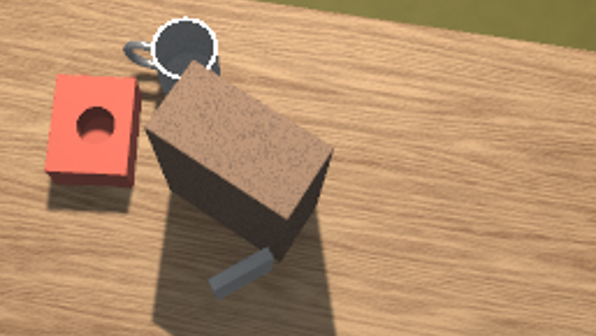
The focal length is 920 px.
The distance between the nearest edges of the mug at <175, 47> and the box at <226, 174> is 1.5 inches.
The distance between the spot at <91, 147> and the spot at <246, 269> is 8.2 inches.
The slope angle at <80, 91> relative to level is 0°.
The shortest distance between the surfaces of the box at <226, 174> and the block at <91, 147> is 1.6 inches.
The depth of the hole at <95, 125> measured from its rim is 1.5 inches.
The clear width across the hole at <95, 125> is 1.6 inches.
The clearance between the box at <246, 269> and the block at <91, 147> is 5.5 inches.
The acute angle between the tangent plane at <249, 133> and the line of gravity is 90°.
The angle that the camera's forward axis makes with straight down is 14°.
